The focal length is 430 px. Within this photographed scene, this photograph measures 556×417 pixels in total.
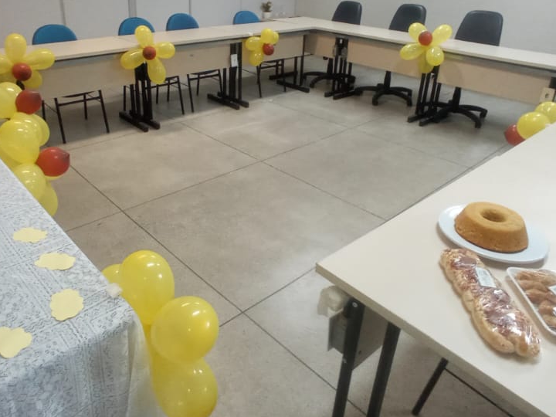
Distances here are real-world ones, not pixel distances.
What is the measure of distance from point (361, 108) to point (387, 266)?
13.3 feet

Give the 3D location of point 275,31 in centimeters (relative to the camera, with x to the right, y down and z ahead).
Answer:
(-3, -199, 452)

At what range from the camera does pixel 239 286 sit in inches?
89.8

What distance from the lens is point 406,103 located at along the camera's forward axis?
5.01 metres

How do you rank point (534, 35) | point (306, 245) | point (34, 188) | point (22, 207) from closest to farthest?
point (22, 207) < point (34, 188) < point (306, 245) < point (534, 35)

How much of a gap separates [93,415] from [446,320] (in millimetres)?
802

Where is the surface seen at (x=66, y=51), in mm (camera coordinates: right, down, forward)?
(-1741, -1294, 3229)

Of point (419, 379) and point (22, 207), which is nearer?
point (22, 207)

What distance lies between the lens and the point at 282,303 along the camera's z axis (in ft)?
7.23

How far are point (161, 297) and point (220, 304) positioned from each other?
1.04 m

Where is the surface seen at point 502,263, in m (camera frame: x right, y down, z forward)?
(0.56, 0.13, 1.15)

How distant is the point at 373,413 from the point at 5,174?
1.35m

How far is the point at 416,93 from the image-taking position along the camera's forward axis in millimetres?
5488

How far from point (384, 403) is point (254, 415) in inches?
20.0

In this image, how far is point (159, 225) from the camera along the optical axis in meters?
2.68

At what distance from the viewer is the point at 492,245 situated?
1177 mm

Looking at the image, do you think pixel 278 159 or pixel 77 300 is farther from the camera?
pixel 278 159

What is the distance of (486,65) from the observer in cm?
386

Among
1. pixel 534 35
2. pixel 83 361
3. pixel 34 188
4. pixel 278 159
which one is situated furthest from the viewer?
pixel 534 35

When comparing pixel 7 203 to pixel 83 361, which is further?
pixel 7 203

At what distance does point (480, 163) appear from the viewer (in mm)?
3786

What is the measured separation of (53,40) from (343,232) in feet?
10.3

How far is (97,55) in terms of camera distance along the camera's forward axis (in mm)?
3330
